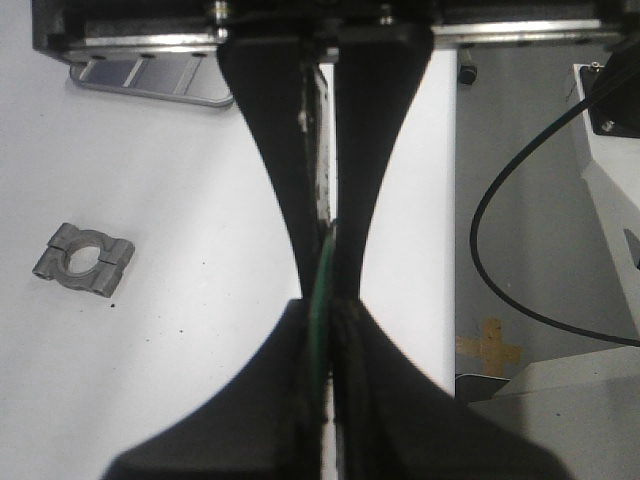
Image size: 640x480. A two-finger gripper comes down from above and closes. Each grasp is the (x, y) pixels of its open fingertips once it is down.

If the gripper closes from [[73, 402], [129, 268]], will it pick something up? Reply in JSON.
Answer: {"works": false, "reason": "finger_hits_object"}

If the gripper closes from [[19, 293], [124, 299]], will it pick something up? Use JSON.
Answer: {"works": false, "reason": "slips"}

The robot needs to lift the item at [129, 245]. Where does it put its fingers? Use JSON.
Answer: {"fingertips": [[62, 305], [110, 223]]}

